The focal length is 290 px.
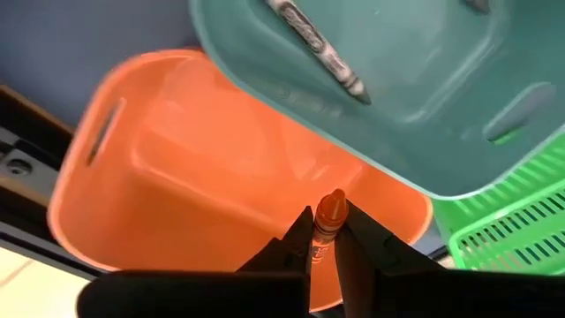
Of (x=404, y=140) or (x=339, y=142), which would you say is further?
(x=404, y=140)

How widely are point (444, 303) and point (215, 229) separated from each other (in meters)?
0.155

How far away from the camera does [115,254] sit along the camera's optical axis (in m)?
0.130

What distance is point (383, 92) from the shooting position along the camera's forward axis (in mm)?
161

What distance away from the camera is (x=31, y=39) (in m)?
0.123

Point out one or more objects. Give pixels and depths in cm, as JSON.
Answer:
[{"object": "orange tray", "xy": [213, 194], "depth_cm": 18.3}, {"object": "orange crayon", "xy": [328, 215], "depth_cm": 9.1}, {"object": "grey crayon", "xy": [318, 40], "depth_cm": 13.4}]

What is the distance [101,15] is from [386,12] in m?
0.131

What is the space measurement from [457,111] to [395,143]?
41mm

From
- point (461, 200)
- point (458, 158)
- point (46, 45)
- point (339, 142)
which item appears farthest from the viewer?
point (461, 200)

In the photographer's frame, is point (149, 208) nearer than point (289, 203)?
Yes

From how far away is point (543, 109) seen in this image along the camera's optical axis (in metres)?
0.130

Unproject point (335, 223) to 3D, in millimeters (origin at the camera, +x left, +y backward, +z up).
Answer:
(-15, -86, -19)

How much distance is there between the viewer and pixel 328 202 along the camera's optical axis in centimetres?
9.4

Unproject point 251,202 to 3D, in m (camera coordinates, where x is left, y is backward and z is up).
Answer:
(0.023, -0.193, -0.027)

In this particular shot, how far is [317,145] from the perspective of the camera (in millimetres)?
176

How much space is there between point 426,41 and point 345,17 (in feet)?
0.158

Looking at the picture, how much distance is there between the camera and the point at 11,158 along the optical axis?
0.128 meters

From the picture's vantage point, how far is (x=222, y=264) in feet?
0.533
